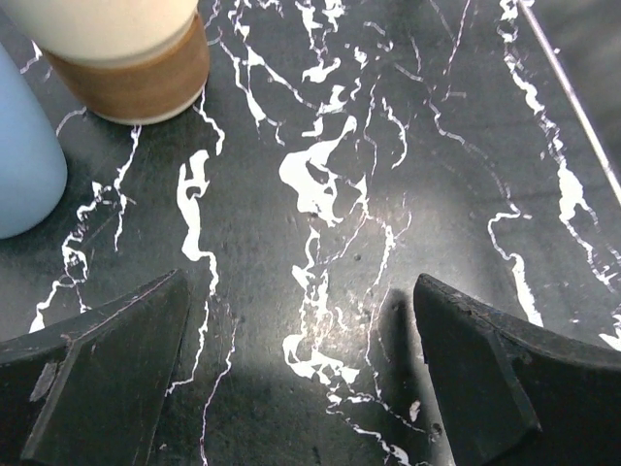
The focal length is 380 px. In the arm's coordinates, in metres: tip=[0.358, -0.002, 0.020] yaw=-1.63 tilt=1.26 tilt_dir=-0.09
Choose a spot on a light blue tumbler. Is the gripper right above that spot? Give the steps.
Light blue tumbler: at (33, 165)
Where the gripper would land: (297, 288)
Offset right in the picture ≈ -0.098 m
Offset up in the picture ≈ 0.036 m
Picture right, in the arm's axes = (cos(yaw), sin(yaw)) = (cos(-1.63), sin(-1.63)) = (-0.059, -0.998)
Picture up, in the arm's axes = (-sin(yaw), cos(yaw)) = (0.998, -0.059)
Move = offset right * picture right + offset up * picture up = -0.098 * (-0.059, -0.998) + 0.036 * (0.998, -0.059) = (0.042, 0.096) m
Target = tip + move = (0.358, -0.002) + (0.042, 0.096) = (0.400, 0.094) m
Length of the move = sqrt(0.042^2 + 0.096^2) = 0.105 m
Lined up (within 0.02 m)? 0.105 >= 0.02, so no
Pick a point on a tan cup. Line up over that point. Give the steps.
Tan cup: at (132, 57)
Where the gripper would land: (297, 288)
Offset right in the picture ≈ -0.065 m
Offset up in the picture ≈ 0.074 m
Picture right, in the arm's axes = (cos(yaw), sin(yaw)) = (cos(-1.63), sin(-1.63)) = (-0.059, -0.998)
Picture up, in the arm's axes = (-sin(yaw), cos(yaw)) = (0.998, -0.059)
Move = offset right * picture right + offset up * picture up = -0.065 * (-0.059, -0.998) + 0.074 * (0.998, -0.059) = (0.078, 0.061) m
Target = tip + move = (0.358, -0.002) + (0.078, 0.061) = (0.436, 0.059) m
Length of the move = sqrt(0.078^2 + 0.061^2) = 0.099 m
Lined up before moving (within 0.02 m)? 0.099 >= 0.02, so no
